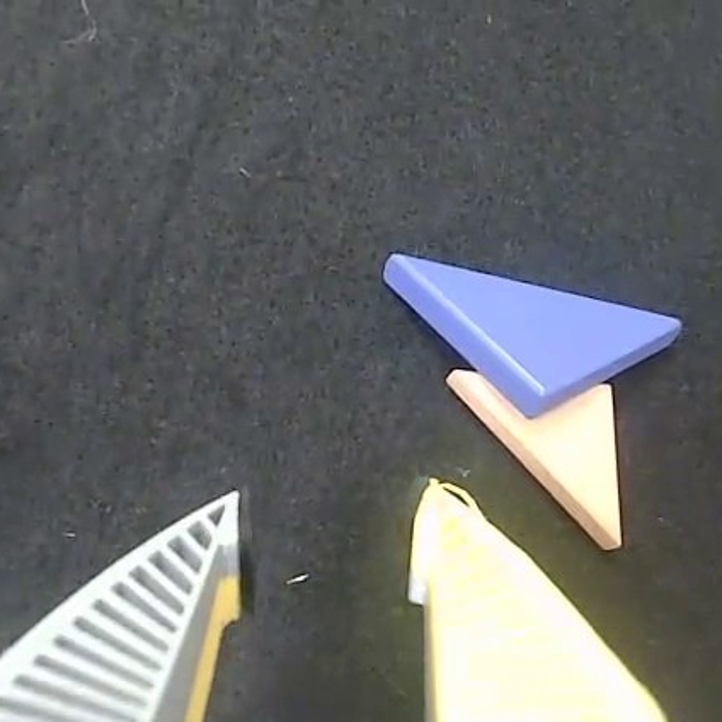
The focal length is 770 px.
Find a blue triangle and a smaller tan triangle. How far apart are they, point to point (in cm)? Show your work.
Blue triangle: pixel (547, 344), depth ≈ 16.6 cm
Smaller tan triangle: pixel (566, 446), depth ≈ 16.5 cm
Difference in the image plane ≈ 2.2 cm
Depth difference = 16.6 - 16.5 = 0.1 cm
Straight-line distance = √(difference in the image plane² + depth difference²) = √(2.2² + 0.1²) = 2.2 cm
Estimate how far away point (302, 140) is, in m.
0.186
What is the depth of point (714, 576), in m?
0.164
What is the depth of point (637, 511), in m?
0.167
